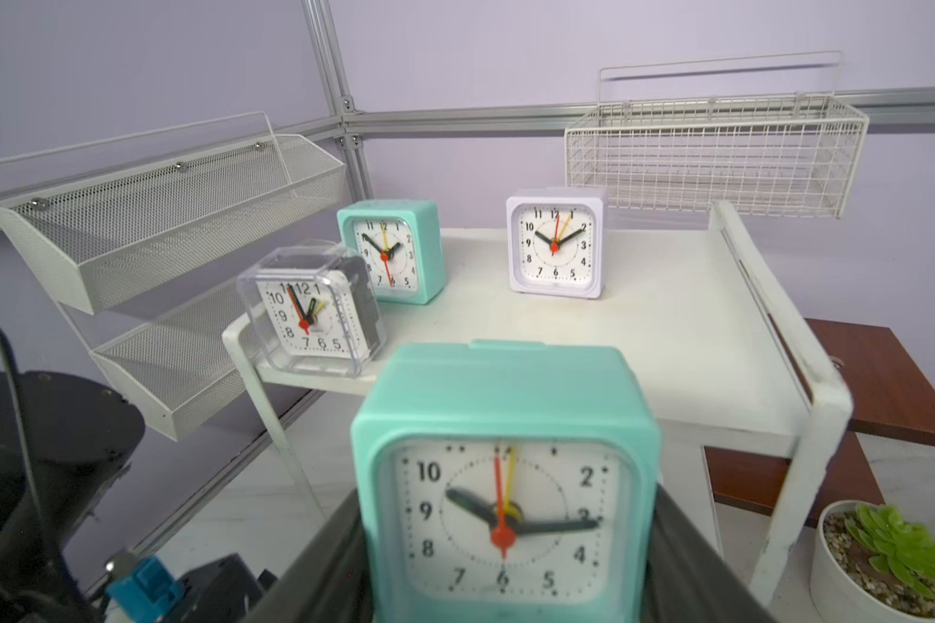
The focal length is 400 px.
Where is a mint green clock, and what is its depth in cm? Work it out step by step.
Location: (482, 426)
Endpoints: (359, 491), (655, 491)
Size in the image = 655 - 359 = 296 px
Real size ≈ 5.5 cm
Distance = focal length × real size / size in the image = 400 × 5.5 / 296 = 7.4 cm
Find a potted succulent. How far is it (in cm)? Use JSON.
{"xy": [885, 587], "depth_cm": 32.5}
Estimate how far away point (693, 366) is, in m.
0.195
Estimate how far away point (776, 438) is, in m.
0.159
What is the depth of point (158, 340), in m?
0.519
